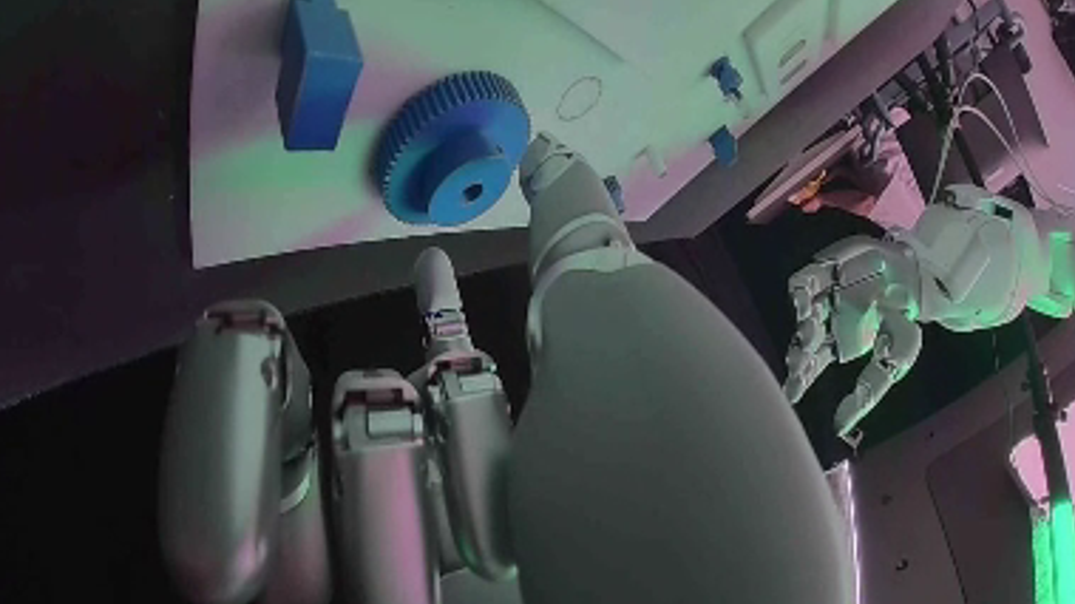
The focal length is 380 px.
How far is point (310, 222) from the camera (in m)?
0.137
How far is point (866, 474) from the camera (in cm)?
187.2
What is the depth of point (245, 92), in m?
0.077
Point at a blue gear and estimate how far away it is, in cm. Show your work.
Position in the image: (458, 143)
Edges: (381, 187), (526, 115)
Size in pixels = sqrt((526 - 381)^2 + (187 - 115)^2) = 162 px
Physical size ≈ 5.7 cm
Distance = focal length * physical size / size in pixels = 380 * 5.7 / 162 = 13.4 cm
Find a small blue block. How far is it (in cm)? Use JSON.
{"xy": [321, 58], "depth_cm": 6.0}
